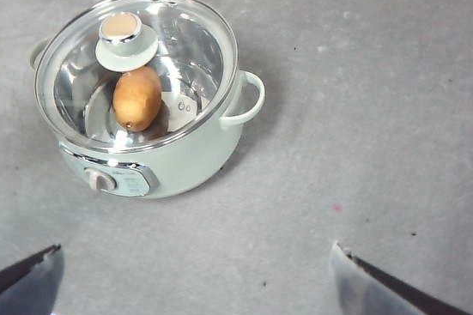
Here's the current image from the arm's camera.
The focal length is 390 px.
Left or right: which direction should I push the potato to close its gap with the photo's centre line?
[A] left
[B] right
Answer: B
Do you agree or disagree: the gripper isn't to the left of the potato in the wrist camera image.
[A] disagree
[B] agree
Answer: B
